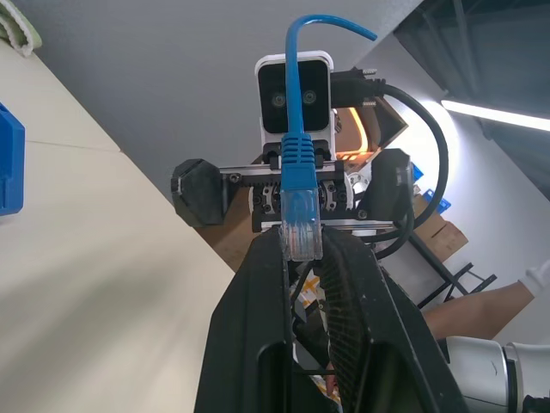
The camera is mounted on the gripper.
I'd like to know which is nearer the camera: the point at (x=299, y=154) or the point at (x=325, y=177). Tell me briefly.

The point at (x=299, y=154) sits closer.

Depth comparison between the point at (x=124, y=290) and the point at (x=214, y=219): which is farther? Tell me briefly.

Looks like the point at (x=124, y=290).

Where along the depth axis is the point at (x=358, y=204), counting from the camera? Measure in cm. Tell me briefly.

It's roughly 18.3 centimeters from the lens.

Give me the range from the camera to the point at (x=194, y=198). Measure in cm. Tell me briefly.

The camera is 16.3 centimeters from the point at (x=194, y=198).

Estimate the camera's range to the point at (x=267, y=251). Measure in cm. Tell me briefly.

Somewhere near 8.2 centimeters.

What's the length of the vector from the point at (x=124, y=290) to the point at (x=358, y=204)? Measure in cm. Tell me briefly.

Roughly 26.1 centimeters.

